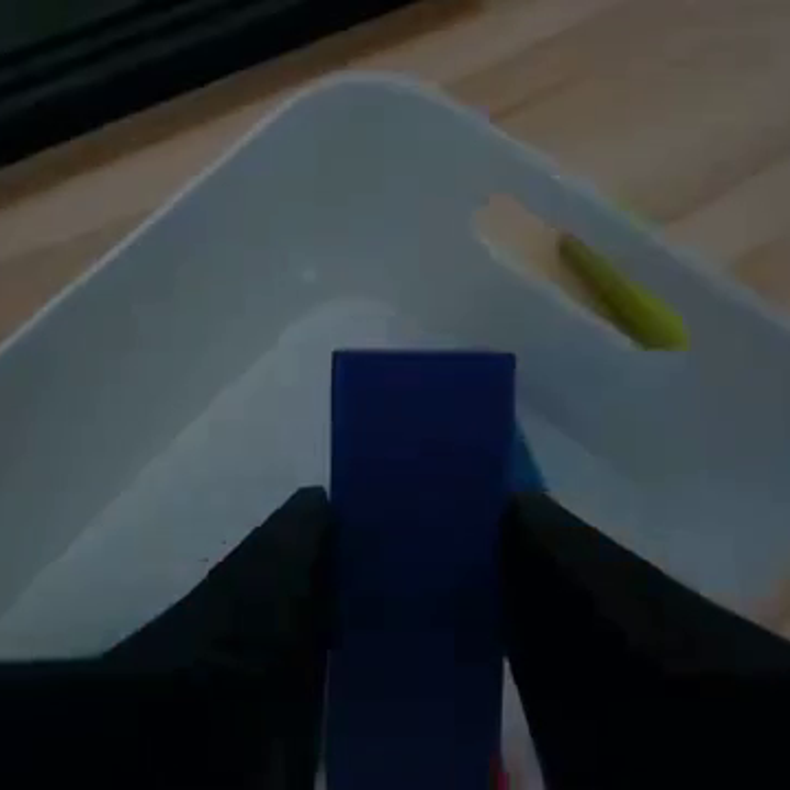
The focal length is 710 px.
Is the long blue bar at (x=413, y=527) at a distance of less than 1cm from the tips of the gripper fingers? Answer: no
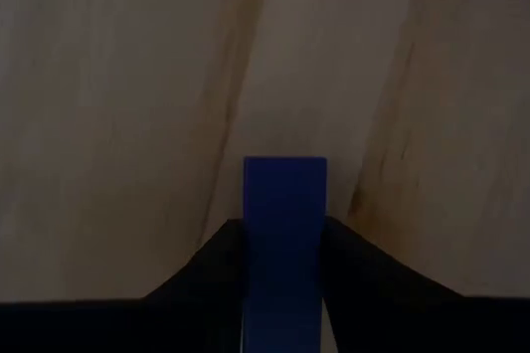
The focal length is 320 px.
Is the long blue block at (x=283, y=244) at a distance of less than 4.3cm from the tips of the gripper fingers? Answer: yes
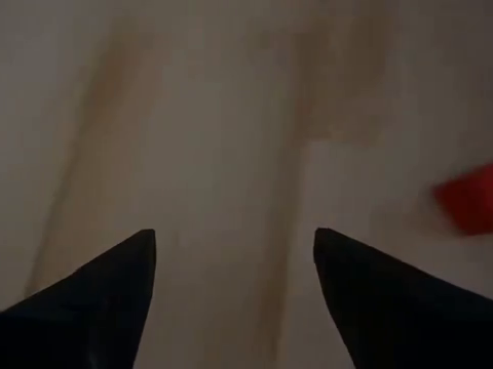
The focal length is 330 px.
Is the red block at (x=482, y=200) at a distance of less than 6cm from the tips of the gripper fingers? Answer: no
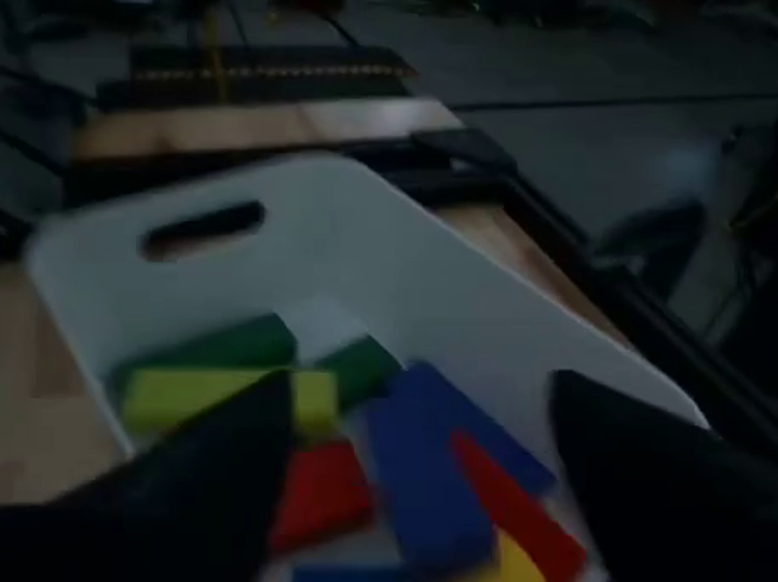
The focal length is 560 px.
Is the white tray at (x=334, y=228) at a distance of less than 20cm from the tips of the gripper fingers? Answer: yes
